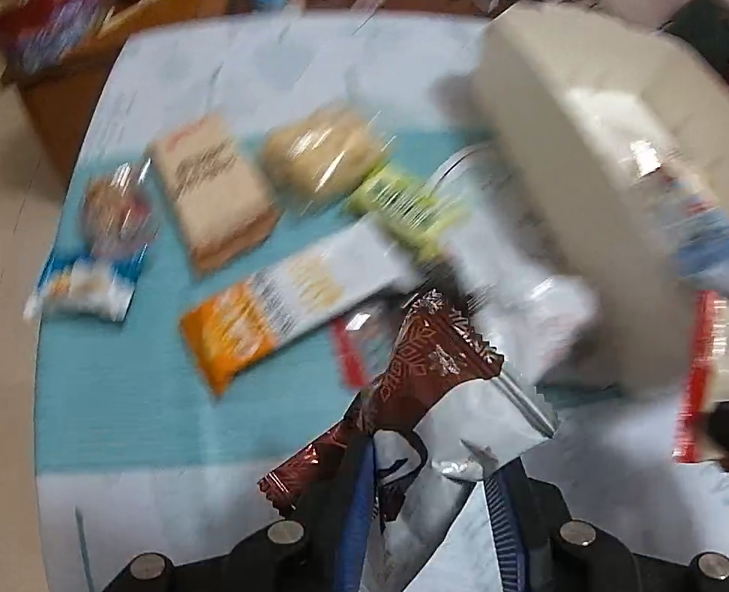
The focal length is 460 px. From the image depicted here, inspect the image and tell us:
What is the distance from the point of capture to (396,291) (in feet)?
0.854

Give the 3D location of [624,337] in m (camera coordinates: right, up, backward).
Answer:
(0.150, -0.022, -0.237)

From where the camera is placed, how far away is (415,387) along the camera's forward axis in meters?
0.105

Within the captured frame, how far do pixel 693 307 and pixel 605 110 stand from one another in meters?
0.304

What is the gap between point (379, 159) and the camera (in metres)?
0.302

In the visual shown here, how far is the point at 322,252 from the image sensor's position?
25.3 cm

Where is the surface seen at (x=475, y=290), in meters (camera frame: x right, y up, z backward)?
(0.053, 0.003, -0.218)

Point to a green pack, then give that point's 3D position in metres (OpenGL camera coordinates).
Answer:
(412, 204), at (0.029, 0.058, -0.286)

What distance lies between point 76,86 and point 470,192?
0.880m

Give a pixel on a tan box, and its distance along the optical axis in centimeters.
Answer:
(217, 190), 28.5 centimeters

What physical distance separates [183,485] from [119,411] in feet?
0.185

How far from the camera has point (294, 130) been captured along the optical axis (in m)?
0.293

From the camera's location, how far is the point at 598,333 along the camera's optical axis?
0.862 ft

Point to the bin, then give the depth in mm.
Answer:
[576, 182], 256 mm

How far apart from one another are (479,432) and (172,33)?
1.614ft

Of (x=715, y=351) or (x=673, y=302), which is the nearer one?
(x=715, y=351)

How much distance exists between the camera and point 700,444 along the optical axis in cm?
12.9

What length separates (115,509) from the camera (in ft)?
0.661

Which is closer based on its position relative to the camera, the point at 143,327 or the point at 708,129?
the point at 143,327

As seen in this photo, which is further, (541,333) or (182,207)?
(182,207)
